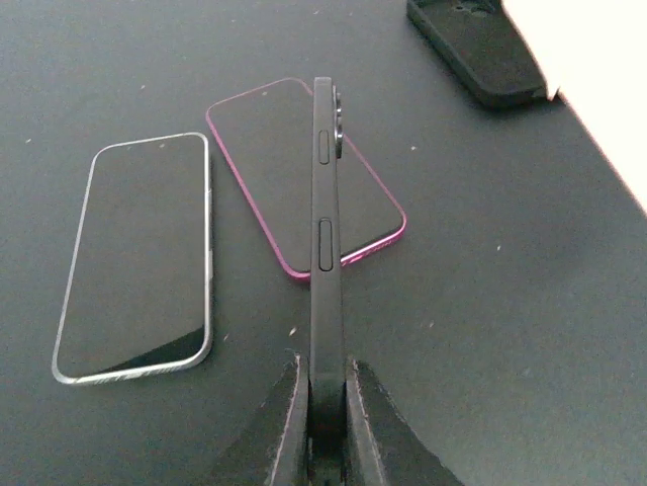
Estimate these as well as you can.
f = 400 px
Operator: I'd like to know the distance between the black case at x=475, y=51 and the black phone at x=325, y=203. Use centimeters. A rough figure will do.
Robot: 26 centimeters.
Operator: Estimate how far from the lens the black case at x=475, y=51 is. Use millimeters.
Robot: 300 millimeters.
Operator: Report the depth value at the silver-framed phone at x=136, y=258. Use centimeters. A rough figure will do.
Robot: 20 centimeters.
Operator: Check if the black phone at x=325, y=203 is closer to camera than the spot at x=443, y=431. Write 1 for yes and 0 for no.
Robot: 1
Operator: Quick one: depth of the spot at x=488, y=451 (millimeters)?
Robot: 158 millimeters.
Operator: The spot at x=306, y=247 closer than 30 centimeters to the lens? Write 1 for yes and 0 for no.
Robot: 1
